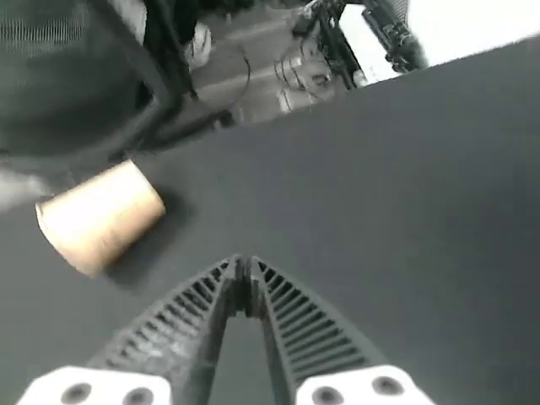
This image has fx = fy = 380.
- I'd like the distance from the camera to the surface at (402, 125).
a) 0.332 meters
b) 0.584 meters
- a)
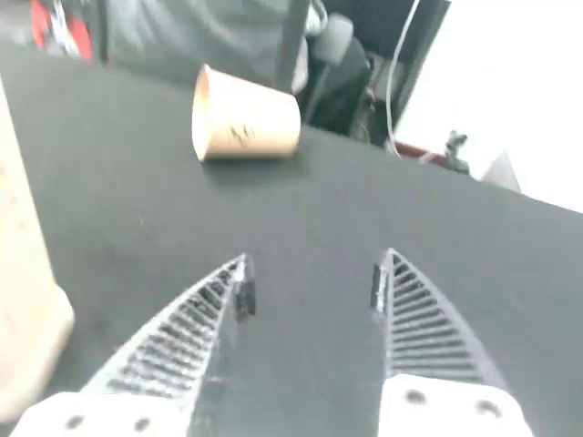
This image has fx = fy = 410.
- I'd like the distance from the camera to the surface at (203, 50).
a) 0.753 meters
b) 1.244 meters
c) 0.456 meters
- a)
